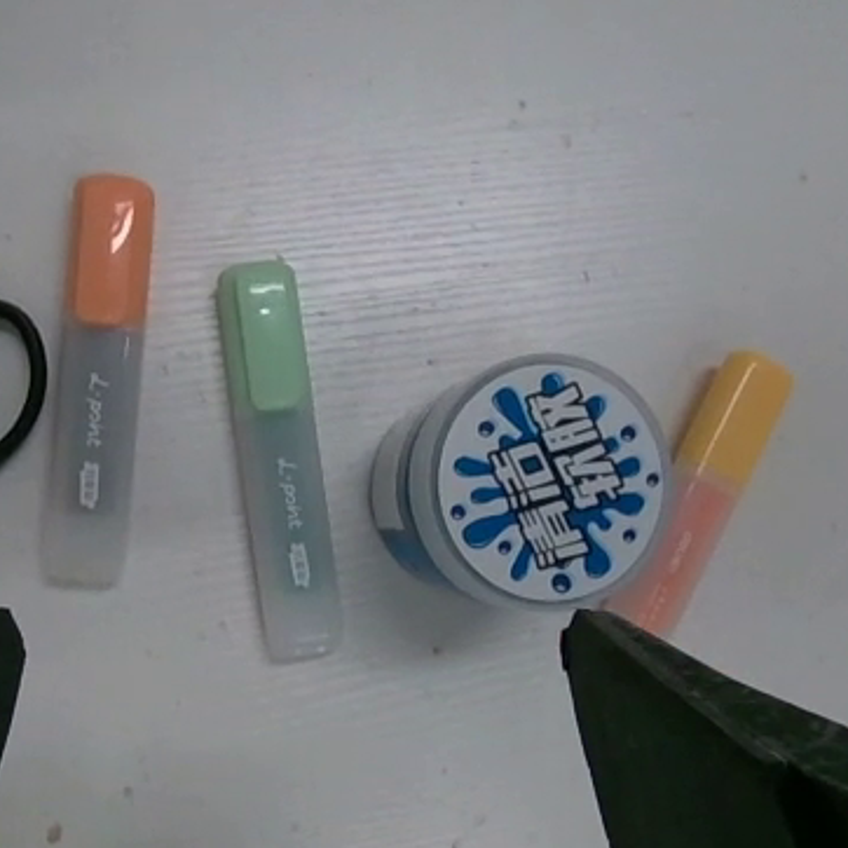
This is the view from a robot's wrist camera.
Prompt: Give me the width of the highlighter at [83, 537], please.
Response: I'd put it at 2.3cm.

